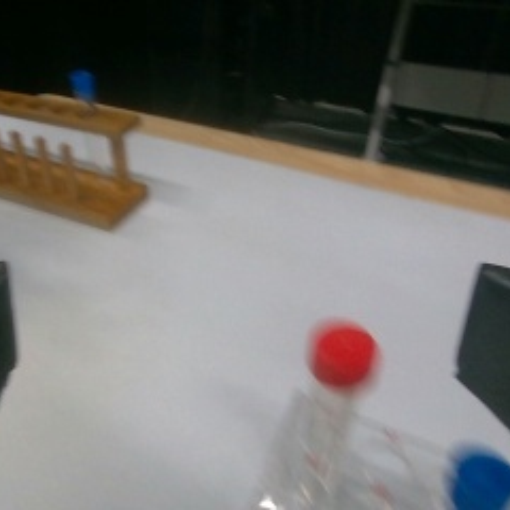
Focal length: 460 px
Question: Suppose the camera were aimed squarely at the blue cap at (81, 77). Which way, left or right, should it pan to center the red cap at (343, 347)?
Answer: right

Question: Panning a tight window horizontally from the blue cap at (81, 77) toward the red cap at (343, 347): is that a pan to the right or left?
Answer: right

Question: Moving at the same steady speed straight from the camera, which could the gripper reach first, the red cap at (343, 347) or the blue cap at (81, 77)?
Answer: the red cap

Question: By the rule that equal-sized things look smaller with distance, which of two equal-sized objects at these positions would seem smallest, the red cap at (343, 347) or the blue cap at (81, 77)?
Answer: the blue cap

